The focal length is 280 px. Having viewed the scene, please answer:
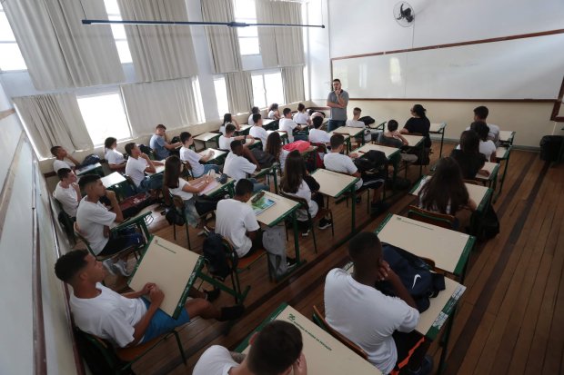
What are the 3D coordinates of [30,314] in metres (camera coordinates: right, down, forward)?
(-0.90, 0.45, 1.01)

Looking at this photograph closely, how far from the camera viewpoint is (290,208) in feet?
9.05

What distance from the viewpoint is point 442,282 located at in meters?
1.65

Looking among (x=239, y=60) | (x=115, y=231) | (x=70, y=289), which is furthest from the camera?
(x=239, y=60)

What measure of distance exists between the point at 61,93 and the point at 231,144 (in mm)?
3852

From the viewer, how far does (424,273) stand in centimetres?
160

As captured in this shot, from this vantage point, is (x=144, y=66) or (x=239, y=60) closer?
(x=144, y=66)

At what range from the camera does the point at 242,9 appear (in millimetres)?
7438

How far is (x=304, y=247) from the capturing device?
137 inches

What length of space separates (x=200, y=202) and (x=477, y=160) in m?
3.04

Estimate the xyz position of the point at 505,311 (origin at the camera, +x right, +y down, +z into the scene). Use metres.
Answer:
(1.87, 1.04, 2.37)

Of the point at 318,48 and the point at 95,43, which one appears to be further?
the point at 318,48

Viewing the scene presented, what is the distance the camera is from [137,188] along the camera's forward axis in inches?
182

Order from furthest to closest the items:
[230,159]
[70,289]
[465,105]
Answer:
[465,105] > [230,159] > [70,289]

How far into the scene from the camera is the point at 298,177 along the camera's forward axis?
2.93 metres

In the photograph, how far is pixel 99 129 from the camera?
5.95 m

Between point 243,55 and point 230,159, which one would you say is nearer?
point 230,159

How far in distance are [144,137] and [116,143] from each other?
24.6 inches

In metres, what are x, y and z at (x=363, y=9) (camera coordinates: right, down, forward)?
(2.09, -4.57, 7.25)

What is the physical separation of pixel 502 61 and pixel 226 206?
6.29 metres

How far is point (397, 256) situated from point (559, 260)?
2415 mm

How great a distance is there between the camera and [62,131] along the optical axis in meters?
5.34

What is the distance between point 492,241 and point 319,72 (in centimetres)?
730
